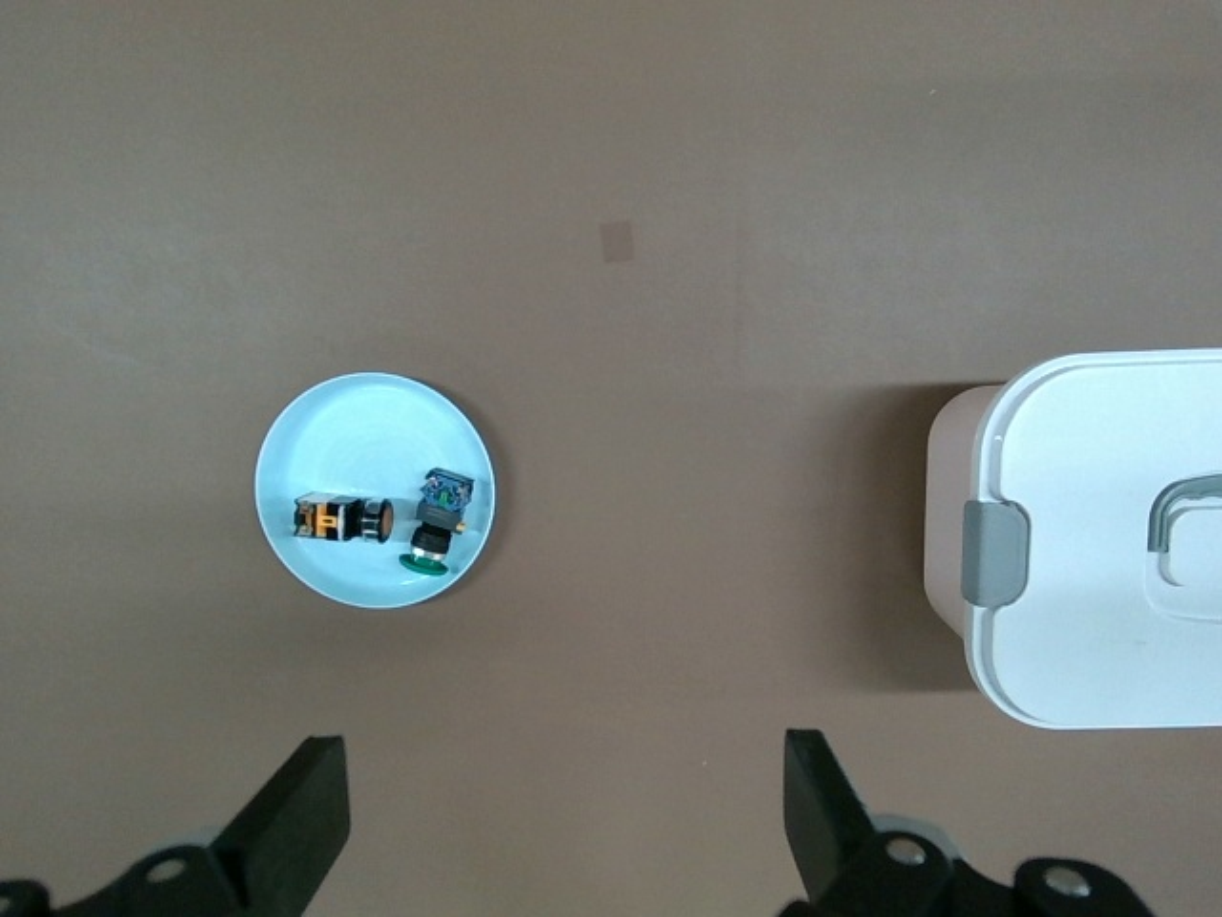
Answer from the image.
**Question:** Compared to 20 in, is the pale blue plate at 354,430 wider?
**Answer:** No.

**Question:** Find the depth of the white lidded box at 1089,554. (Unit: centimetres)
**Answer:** 44 cm from the camera.

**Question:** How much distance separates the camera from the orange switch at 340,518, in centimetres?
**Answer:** It's about 55 cm away.

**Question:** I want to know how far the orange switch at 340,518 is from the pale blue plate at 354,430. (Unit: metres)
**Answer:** Looks like 0.07 m.

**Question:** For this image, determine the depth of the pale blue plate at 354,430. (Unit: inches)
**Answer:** Maybe 23 in.

